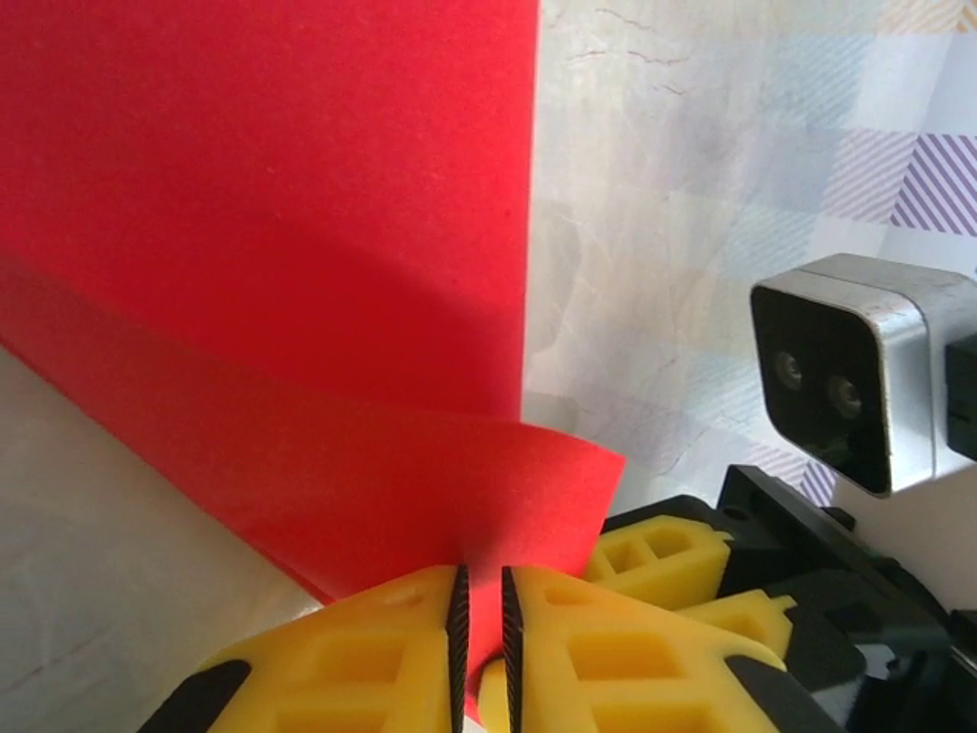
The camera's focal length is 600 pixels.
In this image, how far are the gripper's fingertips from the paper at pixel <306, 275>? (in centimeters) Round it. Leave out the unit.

6

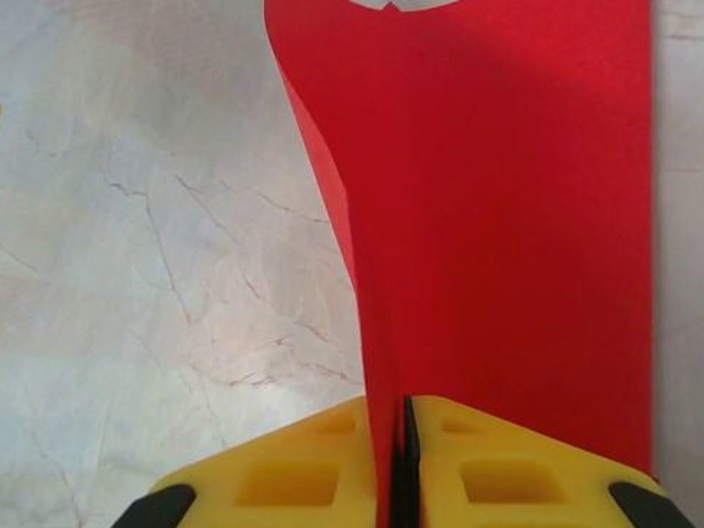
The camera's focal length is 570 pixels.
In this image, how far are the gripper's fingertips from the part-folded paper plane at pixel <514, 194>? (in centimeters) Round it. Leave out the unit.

5

